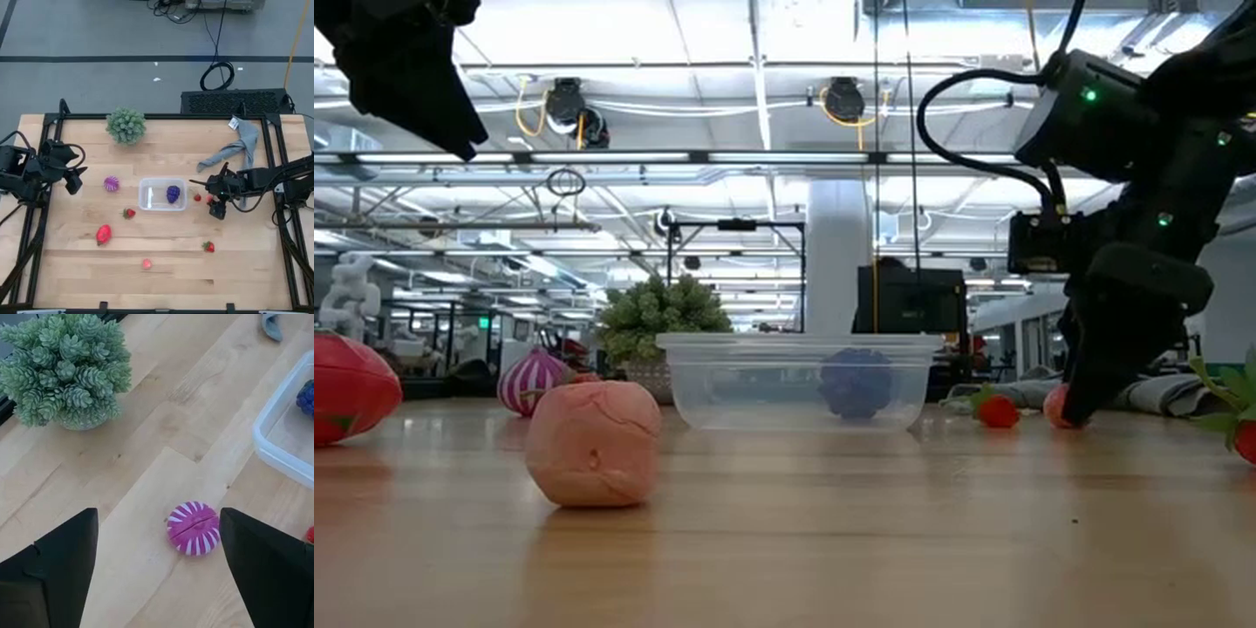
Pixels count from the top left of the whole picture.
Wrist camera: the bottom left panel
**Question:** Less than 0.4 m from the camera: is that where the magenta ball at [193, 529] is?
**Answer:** Yes.

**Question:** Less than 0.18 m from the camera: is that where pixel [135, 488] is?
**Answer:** No.

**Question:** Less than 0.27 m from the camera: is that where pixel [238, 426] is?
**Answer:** No.

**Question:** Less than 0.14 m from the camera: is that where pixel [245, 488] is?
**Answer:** No.

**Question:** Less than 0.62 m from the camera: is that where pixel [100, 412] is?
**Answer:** Yes.

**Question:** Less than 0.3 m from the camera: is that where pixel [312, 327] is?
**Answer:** No.

